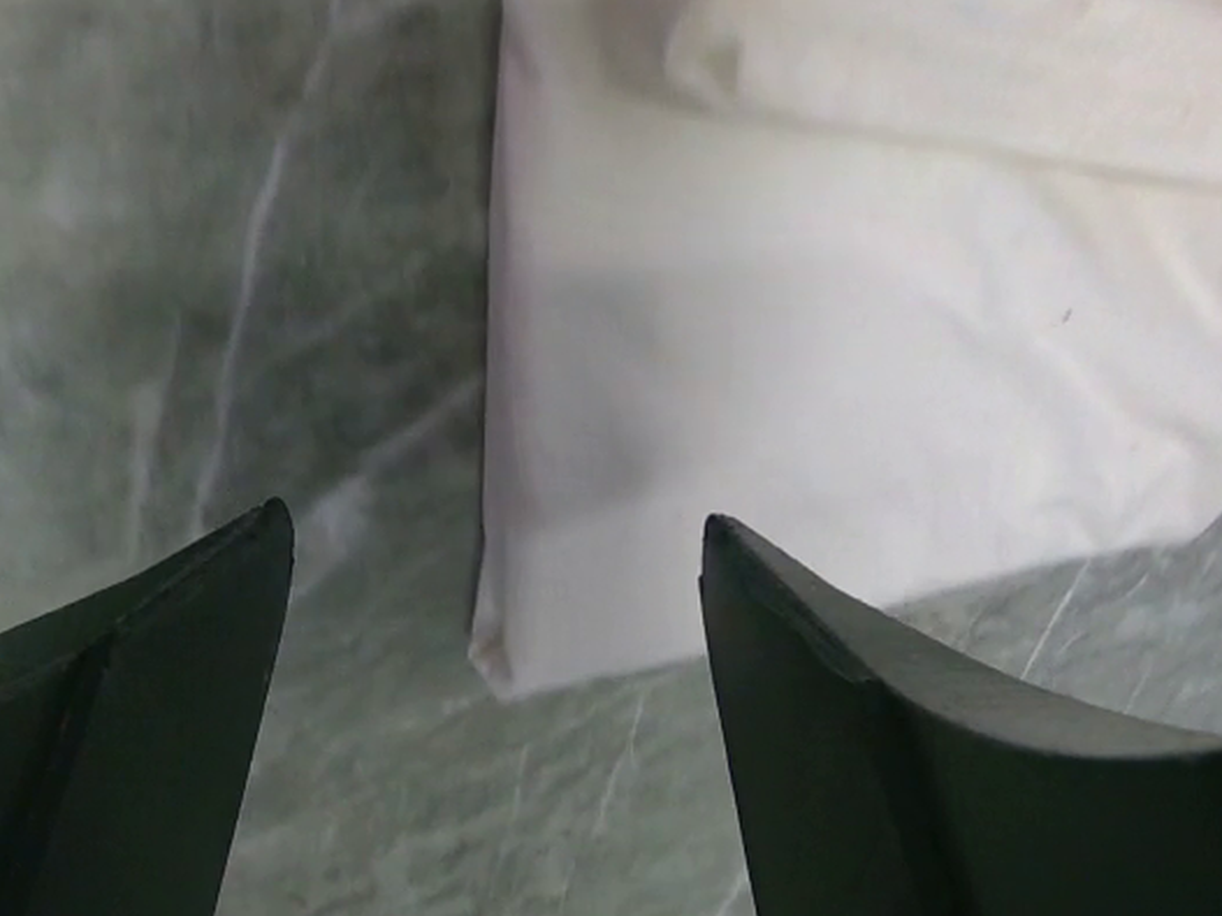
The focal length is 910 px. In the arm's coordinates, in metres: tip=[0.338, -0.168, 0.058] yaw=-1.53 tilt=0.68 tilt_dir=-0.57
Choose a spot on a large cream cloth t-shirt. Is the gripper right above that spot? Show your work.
Large cream cloth t-shirt: pixel (886, 198)
Spot straight below the gripper: (408, 439)
Offset right in the picture ≈ 0.103 m
Offset up in the picture ≈ 0.048 m
Picture right, in the arm's axes = (cos(yaw), sin(yaw)) = (cos(-1.53), sin(-1.53)) = (0.041, -0.999)
Picture up, in the arm's axes = (-sin(yaw), cos(yaw)) = (0.999, 0.041)
Move = offset right × picture right + offset up × picture up = 0.103 × (0.041, -0.999) + 0.048 × (0.999, 0.041) = (0.052, -0.101) m
Target = tip + move = (0.338, -0.168) + (0.052, -0.101) = (0.390, -0.269) m
Distance to move = √(0.052² + (-0.101)²) = 0.114 m
Lined up (within 0.02 m)? 0.114 ≥ 0.02, so no
